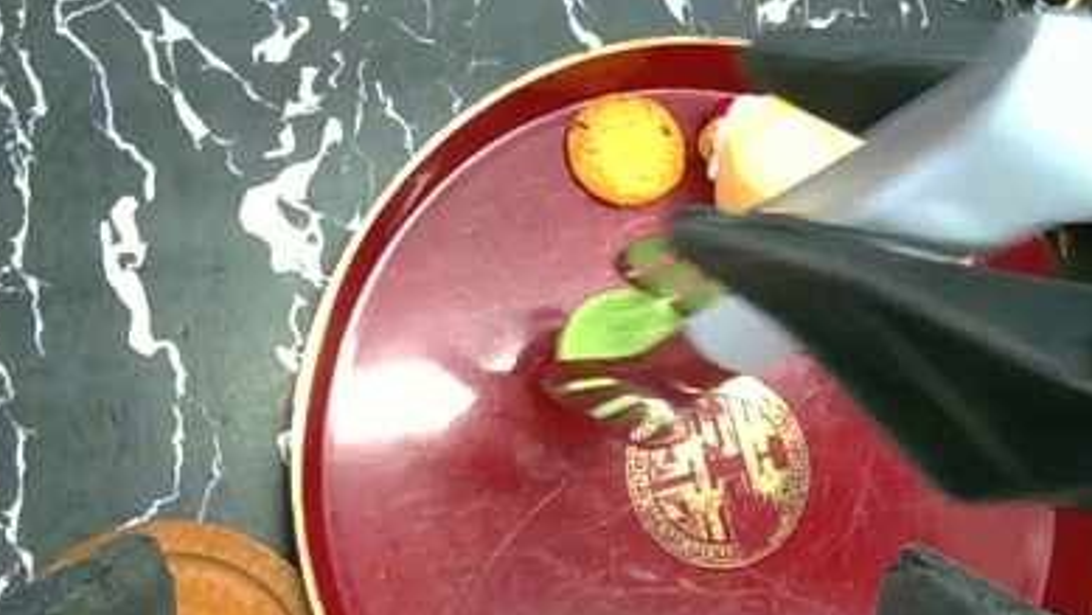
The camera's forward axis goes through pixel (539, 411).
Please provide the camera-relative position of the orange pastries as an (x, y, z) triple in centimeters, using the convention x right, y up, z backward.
(3.0, 9.2, -43.2)
